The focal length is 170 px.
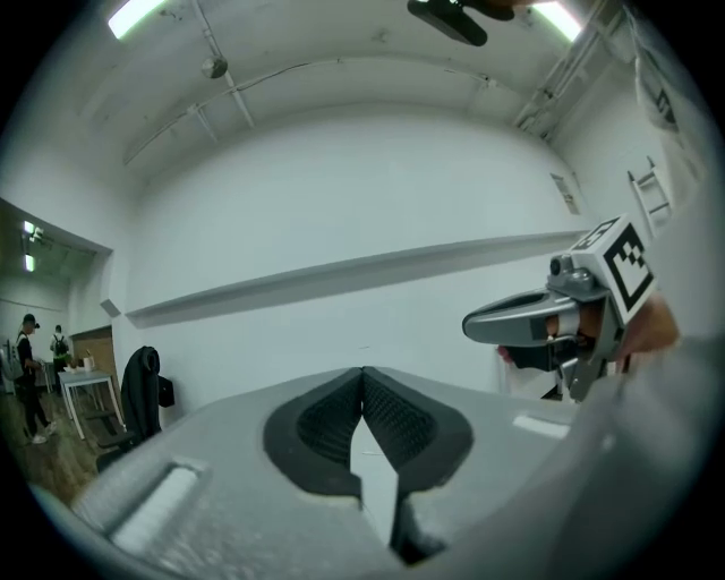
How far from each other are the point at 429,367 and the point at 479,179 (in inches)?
56.12

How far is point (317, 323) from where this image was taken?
103.5 centimetres

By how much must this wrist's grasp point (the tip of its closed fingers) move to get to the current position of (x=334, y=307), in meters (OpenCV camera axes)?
(-0.176, 0.074, 0.940)

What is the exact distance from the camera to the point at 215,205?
1.012 metres

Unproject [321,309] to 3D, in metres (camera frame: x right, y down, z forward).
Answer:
(-0.255, 0.143, 1.050)

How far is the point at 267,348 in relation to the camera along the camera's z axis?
100.9cm

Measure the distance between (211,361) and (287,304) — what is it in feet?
2.652

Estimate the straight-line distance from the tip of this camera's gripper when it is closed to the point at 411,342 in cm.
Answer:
98.8

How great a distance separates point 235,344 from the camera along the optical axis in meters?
1.013

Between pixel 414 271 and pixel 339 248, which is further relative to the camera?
pixel 414 271

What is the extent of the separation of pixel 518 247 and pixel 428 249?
0.898 metres

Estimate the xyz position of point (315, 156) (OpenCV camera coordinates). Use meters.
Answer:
(-0.341, -0.966, 1.059)

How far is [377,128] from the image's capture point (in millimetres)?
1109

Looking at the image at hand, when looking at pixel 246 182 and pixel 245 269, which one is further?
pixel 246 182

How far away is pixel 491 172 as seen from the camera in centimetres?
104.9

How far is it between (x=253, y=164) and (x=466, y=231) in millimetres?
1672

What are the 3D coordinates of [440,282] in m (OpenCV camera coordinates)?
(0.517, -0.030, 1.065)

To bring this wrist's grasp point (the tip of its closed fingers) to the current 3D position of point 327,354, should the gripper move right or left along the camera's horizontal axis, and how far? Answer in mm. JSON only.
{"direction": "left", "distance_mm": 216}

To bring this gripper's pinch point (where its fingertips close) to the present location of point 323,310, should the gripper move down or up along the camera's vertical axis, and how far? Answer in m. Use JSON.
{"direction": "down", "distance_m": 0.096}

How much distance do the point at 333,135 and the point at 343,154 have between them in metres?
0.278

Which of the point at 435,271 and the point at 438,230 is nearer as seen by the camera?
the point at 438,230

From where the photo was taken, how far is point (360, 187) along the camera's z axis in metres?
1.007

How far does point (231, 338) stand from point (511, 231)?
7.068 feet

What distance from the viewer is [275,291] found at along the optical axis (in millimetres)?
1073

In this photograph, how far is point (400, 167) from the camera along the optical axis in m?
1.035
